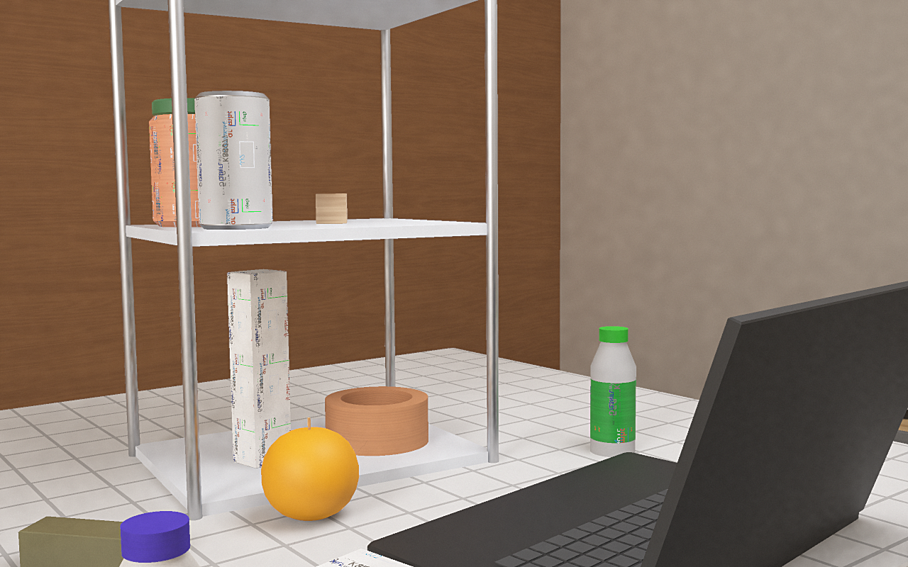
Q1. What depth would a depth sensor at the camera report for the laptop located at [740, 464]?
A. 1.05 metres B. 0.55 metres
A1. B.

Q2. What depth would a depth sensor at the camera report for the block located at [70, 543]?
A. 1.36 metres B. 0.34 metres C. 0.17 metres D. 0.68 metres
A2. D.

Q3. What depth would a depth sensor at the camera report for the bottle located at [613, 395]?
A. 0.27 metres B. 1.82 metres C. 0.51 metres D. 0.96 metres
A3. D.

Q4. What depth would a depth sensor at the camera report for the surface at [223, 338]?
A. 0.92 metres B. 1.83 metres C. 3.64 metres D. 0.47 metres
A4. C.

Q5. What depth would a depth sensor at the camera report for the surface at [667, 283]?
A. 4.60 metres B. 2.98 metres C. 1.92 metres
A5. A.

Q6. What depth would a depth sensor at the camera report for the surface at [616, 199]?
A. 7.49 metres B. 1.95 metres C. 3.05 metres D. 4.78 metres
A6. D.

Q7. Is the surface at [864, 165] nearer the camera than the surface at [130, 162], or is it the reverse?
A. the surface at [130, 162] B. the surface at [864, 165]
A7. A.

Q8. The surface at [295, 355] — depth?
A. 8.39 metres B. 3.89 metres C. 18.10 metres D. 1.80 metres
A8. B.

